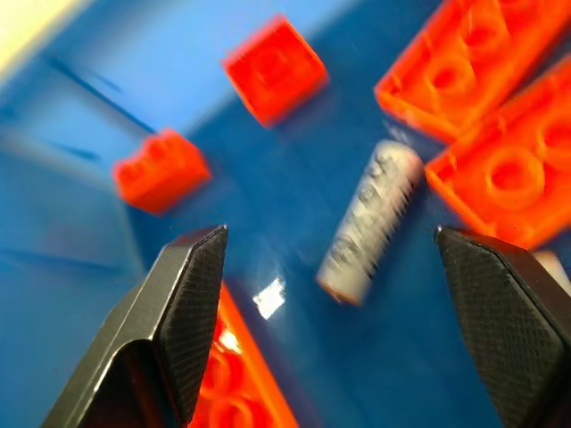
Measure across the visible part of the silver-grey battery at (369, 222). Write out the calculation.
Actual size ≈ 5.2 cm
Edge pixels: (334, 297), (406, 145)
Size in pixels = √((406 − 334)² + (297 − 145)²) = 168 px
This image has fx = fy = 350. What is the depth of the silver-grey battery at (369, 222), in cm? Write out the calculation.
Distance from the camera = focal length × actual size ÷ size in pixels = 350 × 5.2 ÷ 168 = 10.8 cm
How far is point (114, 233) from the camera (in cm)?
15.4
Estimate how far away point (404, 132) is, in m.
0.12
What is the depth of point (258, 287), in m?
0.12
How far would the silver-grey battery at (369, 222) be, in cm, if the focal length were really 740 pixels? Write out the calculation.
Distance from the camera = focal length × actual size ÷ size in pixels = 740 × 5.2 ÷ 168 = 22.9 cm
